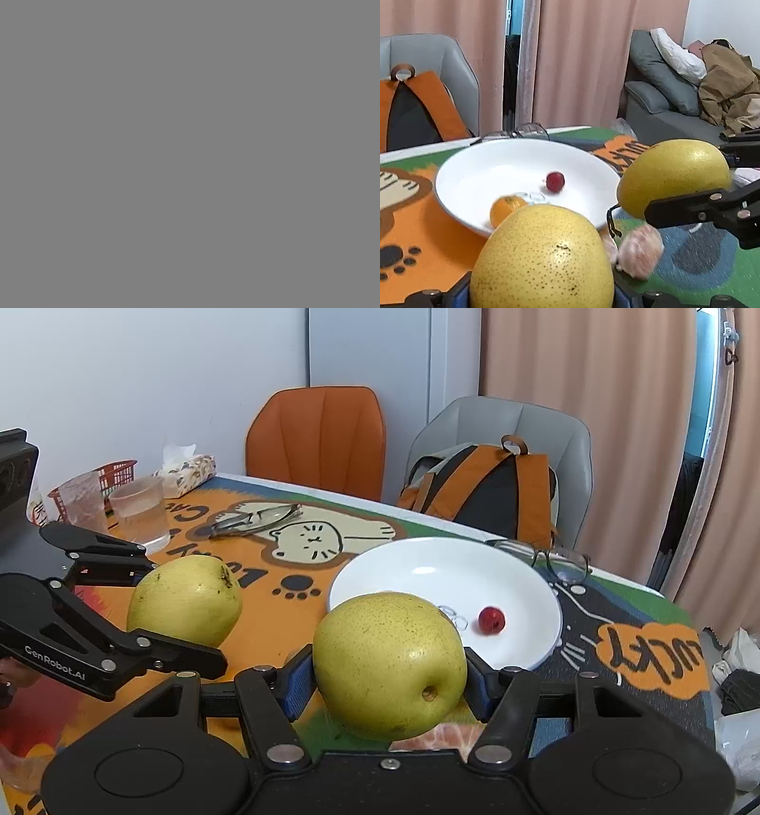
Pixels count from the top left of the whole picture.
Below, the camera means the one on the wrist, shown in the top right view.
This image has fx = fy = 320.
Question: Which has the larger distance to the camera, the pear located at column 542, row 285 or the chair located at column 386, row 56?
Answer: the chair

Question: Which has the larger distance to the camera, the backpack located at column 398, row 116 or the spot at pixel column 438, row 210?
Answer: the backpack located at column 398, row 116

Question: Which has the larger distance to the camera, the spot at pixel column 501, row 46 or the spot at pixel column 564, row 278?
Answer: the spot at pixel column 501, row 46

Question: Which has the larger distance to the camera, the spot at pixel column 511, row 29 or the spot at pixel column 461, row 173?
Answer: the spot at pixel column 511, row 29

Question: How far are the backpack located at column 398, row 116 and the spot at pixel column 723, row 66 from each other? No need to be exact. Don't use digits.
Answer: two hundred three centimetres

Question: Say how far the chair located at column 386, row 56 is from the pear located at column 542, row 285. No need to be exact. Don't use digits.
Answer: eighty-seven centimetres

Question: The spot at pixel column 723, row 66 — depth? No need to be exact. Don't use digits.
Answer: one hundred ninety-six centimetres

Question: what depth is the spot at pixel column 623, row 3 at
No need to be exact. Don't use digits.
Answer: one hundred eighty-nine centimetres

